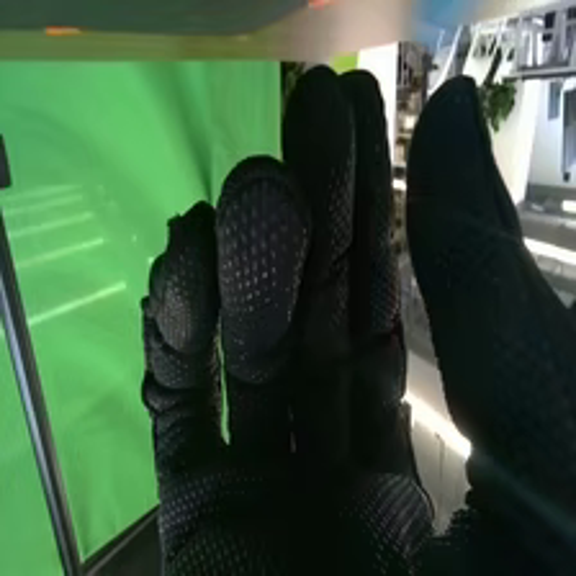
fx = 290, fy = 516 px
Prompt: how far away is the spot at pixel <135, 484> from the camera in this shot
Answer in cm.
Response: That's 126.8 cm.

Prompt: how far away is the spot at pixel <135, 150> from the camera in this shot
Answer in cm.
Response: That's 106.8 cm.

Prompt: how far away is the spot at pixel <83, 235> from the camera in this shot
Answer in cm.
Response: That's 100.0 cm.

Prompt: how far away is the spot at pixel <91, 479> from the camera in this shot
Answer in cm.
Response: That's 113.0 cm.

